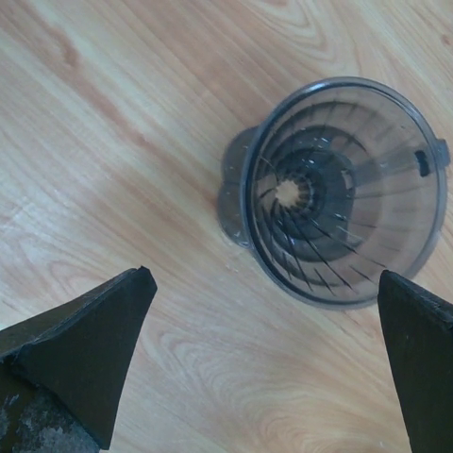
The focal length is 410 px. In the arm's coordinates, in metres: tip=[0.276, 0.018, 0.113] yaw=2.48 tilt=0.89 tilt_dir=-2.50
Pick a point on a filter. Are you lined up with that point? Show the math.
Filter: at (332, 193)
Where the gripper would land if it went straight down: (206, 251)
Offset right in the picture ≈ 0.072 m
Offset up in the picture ≈ 0.036 m
Picture right, in the arm's axes = (cos(yaw), sin(yaw)) = (cos(2.48), sin(2.48)) = (-0.789, 0.614)
Picture up, in the arm's axes = (-sin(yaw), cos(yaw)) = (-0.614, -0.789)
Move = offset right × picture right + offset up × picture up = 0.072 × (-0.789, 0.614) + 0.036 × (-0.614, -0.789) = (-0.079, 0.016) m
Goal = tip + move = (0.276, 0.018) + (-0.079, 0.016) = (0.197, 0.034) m
Distance to move = √((-0.079)² + 0.016²) = 0.081 m
Lined up (within 0.02 m)? 0.081 ≥ 0.02, so no
